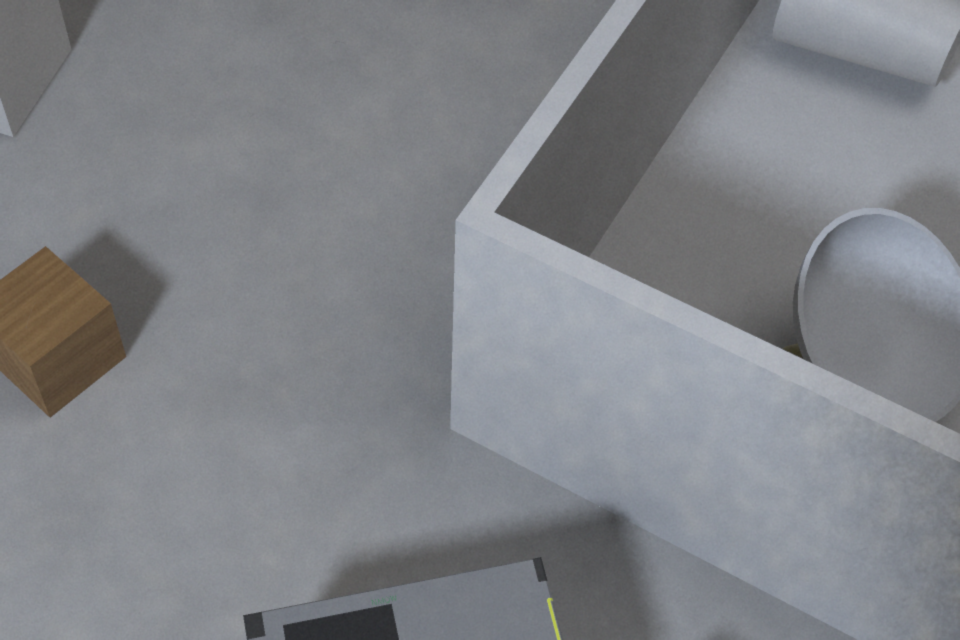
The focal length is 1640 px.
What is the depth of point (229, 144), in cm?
88.7
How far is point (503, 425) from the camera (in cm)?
76.4
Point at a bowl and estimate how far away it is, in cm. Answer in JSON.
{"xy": [883, 309], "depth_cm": 78.9}
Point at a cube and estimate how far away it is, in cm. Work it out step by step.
Location: (54, 332)
Opposite edges: (6, 275), (92, 383)
Apparent size = √((92 − 6)² + (383 − 275)²) = 138 px
Real size ≈ 6.6 cm
Distance = focal length × real size ÷ apparent size = 1640 × 6.6 ÷ 138 = 78.4 cm
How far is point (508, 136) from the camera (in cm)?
89.6
